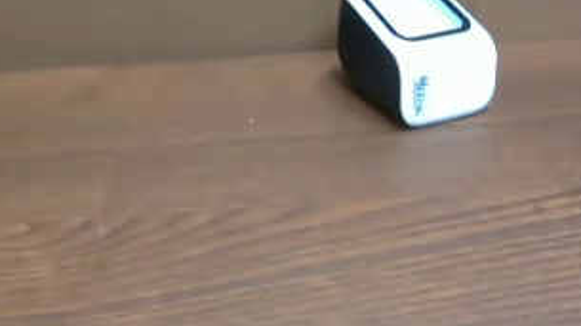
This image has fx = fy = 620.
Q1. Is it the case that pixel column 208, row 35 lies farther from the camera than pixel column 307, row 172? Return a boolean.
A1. True

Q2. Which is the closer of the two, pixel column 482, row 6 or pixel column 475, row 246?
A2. Pixel column 475, row 246

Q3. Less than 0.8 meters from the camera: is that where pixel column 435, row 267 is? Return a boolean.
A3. True

